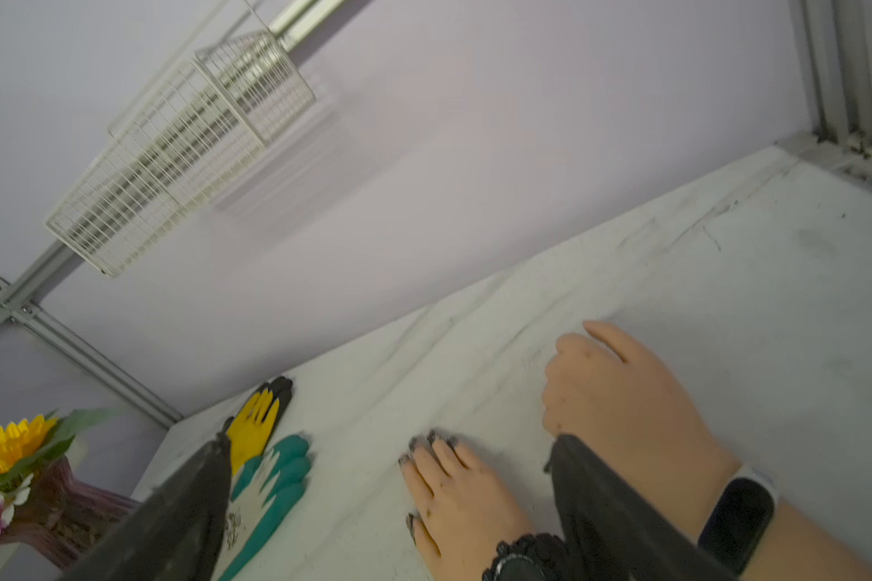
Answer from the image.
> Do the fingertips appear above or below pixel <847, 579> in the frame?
Above
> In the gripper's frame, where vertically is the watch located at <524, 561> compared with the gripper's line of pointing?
6.8 inches down
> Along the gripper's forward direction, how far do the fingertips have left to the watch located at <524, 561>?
2.4 inches
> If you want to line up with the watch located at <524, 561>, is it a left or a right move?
Right
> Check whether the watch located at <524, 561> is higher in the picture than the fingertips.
No
